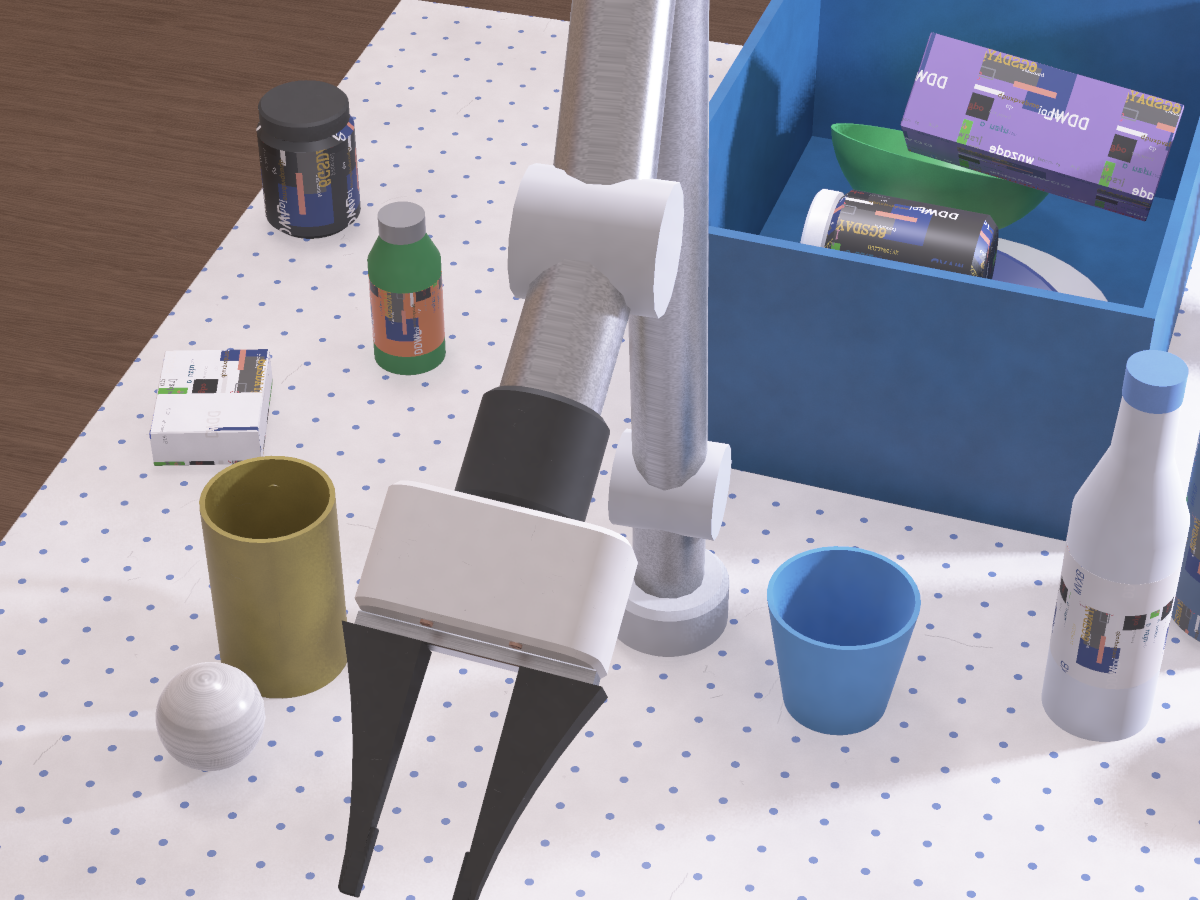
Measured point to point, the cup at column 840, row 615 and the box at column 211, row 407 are 1.4 ft apart.
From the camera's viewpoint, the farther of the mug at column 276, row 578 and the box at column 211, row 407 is the box.
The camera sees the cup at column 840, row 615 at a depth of 4.3 ft.
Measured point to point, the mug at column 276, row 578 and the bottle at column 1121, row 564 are 1.4 ft apart.
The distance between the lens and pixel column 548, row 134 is 5.8 ft.
